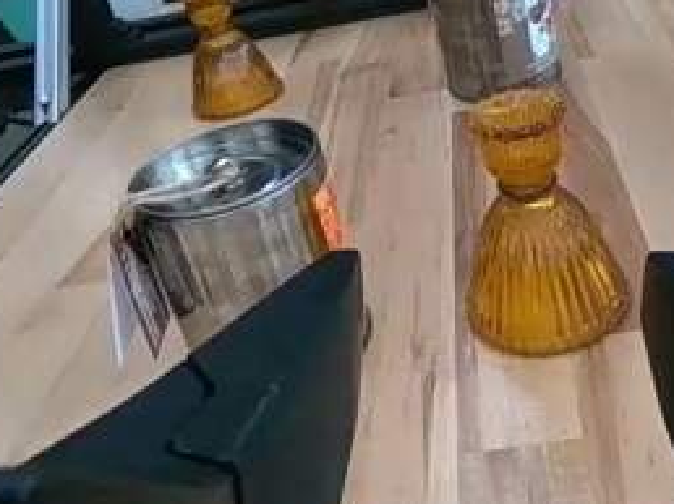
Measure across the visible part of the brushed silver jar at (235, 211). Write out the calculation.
Actual size ≈ 7.8 cm
Edge pixels: (149, 271), (319, 153)
Size in pixels = √((319 - 149)² + (271 - 153)²) = 207 px
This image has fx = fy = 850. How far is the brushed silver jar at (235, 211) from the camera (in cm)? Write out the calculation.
Depth = focal length · actual size / size in pixels = 850 · 7.8 / 207 = 32.0 cm
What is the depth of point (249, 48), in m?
0.64
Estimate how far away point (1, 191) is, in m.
0.58
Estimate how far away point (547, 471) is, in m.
0.28
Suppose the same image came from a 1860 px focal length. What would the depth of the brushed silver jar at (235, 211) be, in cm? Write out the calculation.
Depth = focal length · actual size / size in pixels = 1860 · 7.8 / 207 = 70.1 cm
